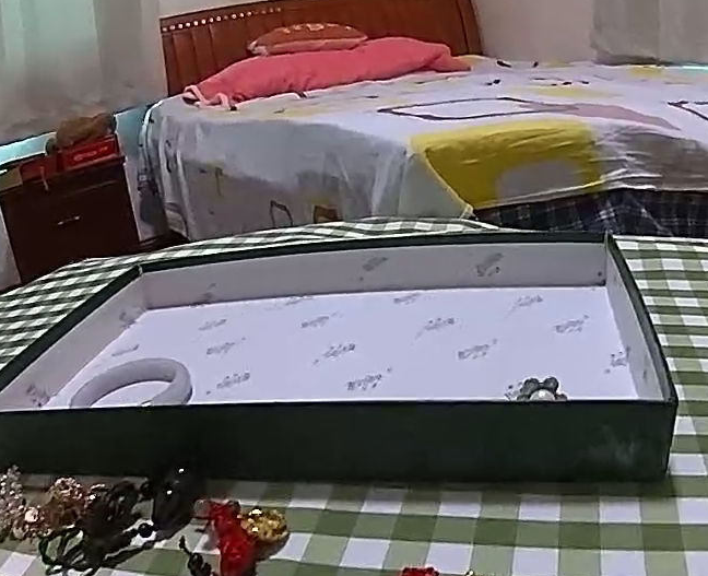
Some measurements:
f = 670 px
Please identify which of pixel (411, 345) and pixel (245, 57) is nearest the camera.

pixel (411, 345)

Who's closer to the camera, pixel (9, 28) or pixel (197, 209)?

pixel (197, 209)

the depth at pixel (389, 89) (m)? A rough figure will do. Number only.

1.7

